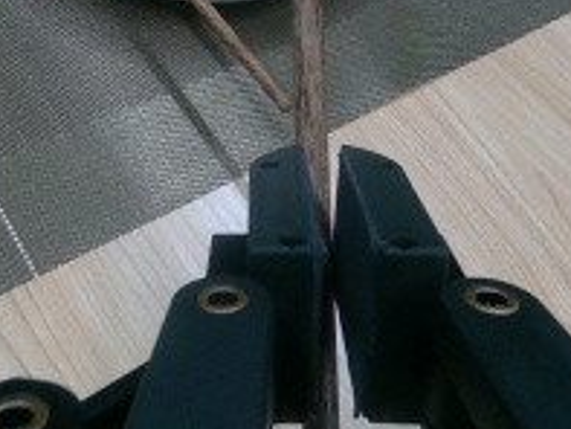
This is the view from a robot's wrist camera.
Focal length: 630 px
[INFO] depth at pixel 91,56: 26.4 cm
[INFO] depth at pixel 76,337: 20.6 cm
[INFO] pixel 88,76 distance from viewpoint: 25.9 cm
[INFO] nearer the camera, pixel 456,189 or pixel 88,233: Pixel 88,233
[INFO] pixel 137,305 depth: 21.5 cm
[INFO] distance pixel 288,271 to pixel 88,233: 16.1 cm
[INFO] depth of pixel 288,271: 8.0 cm
